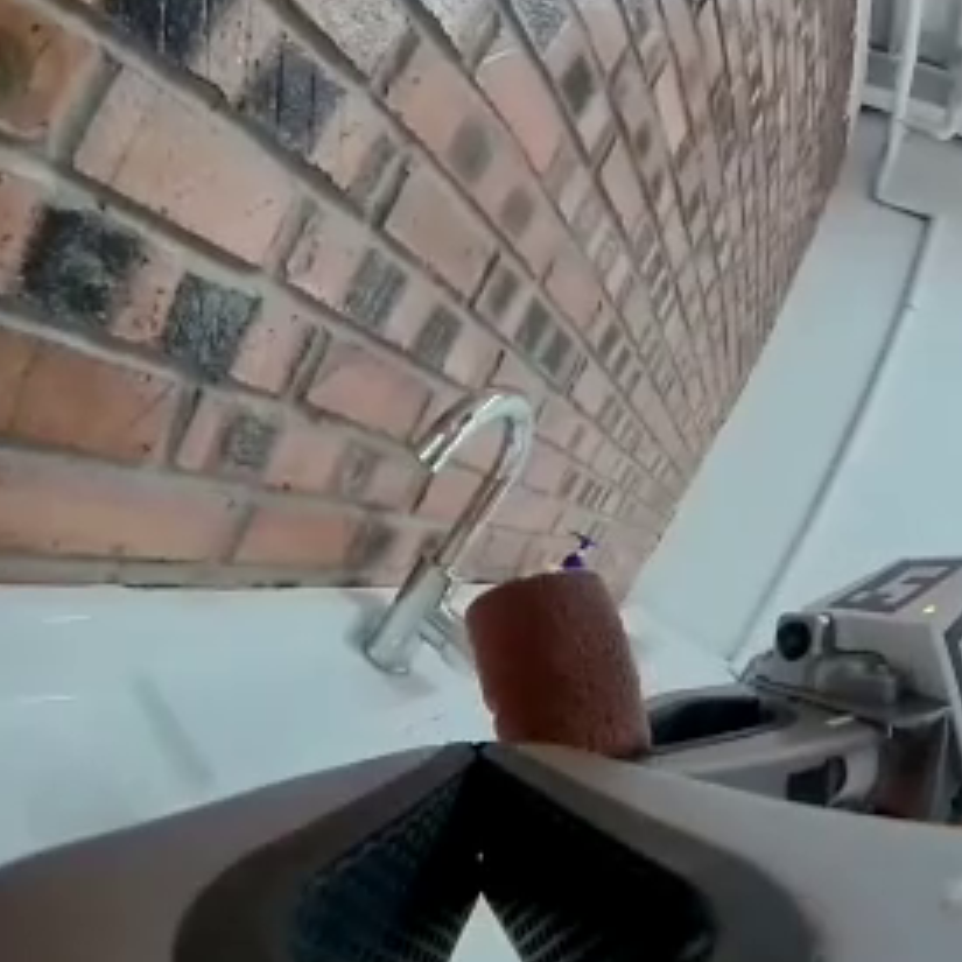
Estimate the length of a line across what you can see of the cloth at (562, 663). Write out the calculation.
True size ≈ 5.2 cm
Edges: (481, 691), (627, 642)
Size in pixels = √((627 - 481)² + (691 - 642)²) = 154 px
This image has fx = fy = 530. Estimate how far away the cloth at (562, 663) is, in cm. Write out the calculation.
Depth = focal length × true size / size in pixels = 530 × 5.2 / 154 = 17.9 cm
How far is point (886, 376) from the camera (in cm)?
137.2
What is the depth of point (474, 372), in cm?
46.5
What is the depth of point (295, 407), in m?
0.33
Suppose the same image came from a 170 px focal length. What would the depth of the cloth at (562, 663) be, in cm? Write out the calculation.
Depth = focal length × true size / size in pixels = 170 × 5.2 / 154 = 5.7 cm
